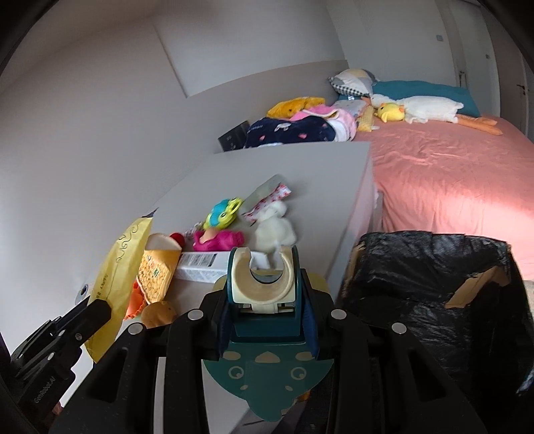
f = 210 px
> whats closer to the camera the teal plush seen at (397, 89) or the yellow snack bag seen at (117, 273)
the yellow snack bag
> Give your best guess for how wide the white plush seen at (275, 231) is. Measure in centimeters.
4.1 centimeters
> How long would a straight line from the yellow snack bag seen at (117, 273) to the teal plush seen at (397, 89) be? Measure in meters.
1.945 meters
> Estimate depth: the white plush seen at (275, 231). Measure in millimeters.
229 millimeters
